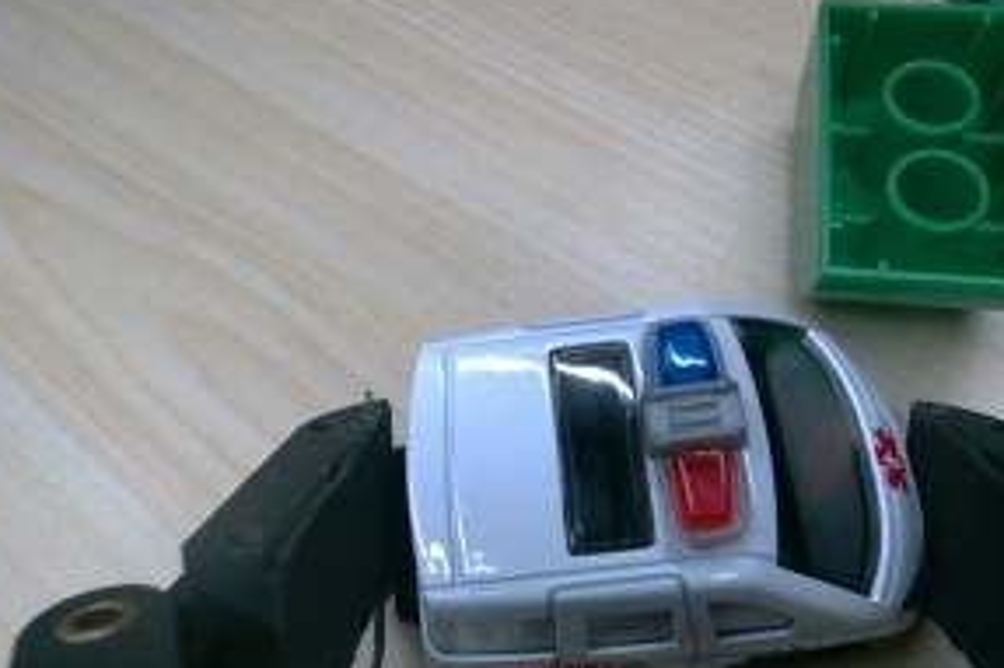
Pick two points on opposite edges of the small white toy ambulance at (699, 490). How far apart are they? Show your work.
Physical span ≈ 5.2 cm
Edges: (410, 520), (908, 470)
Span in pixels = sqrt((908 - 410)^2 + (520 - 470)^2) = 501 px
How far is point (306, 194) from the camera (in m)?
0.135
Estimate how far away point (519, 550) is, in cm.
7.3
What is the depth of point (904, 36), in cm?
11.3
